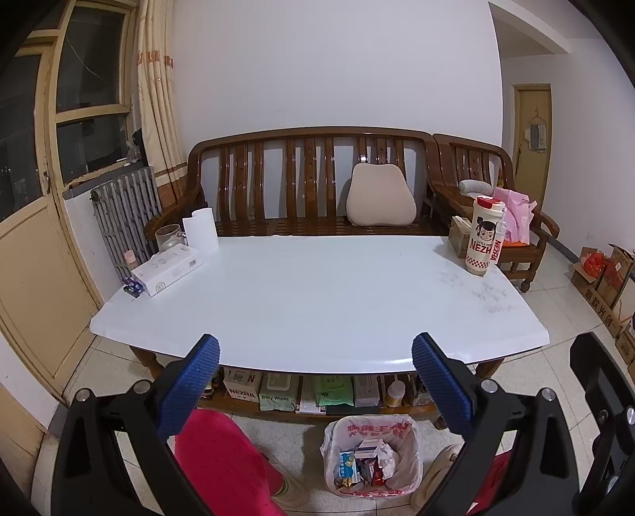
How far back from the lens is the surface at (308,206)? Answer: ~1.503 m
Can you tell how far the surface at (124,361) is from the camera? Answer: ~0.890 m
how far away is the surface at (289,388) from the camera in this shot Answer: ~0.598 m
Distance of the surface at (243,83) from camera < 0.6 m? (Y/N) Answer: N
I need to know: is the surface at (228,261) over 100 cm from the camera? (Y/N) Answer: N
